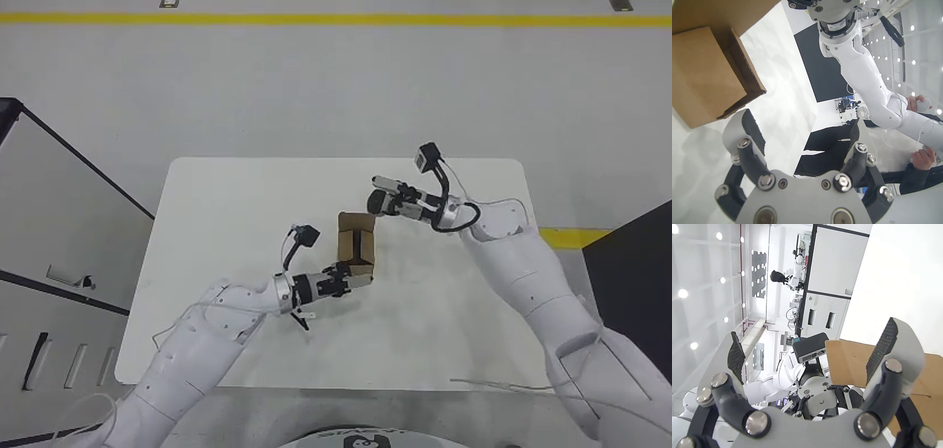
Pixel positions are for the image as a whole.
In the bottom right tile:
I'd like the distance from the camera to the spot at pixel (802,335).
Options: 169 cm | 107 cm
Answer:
107 cm
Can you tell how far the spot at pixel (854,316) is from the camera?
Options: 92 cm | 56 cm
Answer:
56 cm
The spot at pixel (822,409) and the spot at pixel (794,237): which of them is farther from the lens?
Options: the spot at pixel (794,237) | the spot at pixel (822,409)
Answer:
the spot at pixel (794,237)
